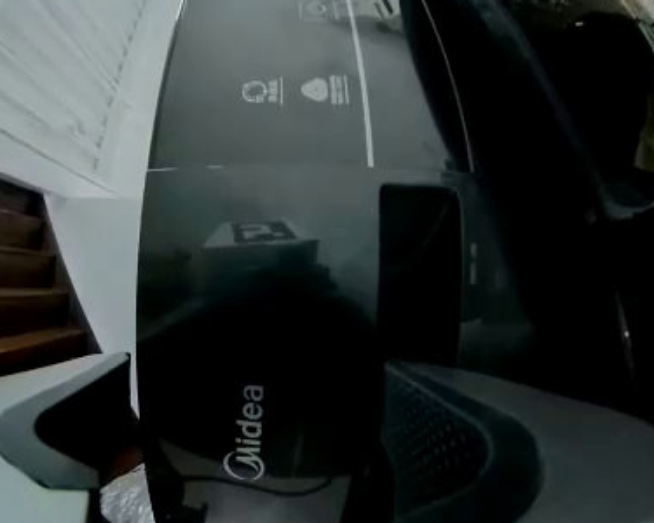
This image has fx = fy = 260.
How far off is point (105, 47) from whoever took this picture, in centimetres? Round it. 152 cm.
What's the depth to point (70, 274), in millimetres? 1151 mm.
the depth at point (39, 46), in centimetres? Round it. 78 cm.
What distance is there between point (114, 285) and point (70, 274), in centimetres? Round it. 34 cm.
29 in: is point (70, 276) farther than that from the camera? Yes.
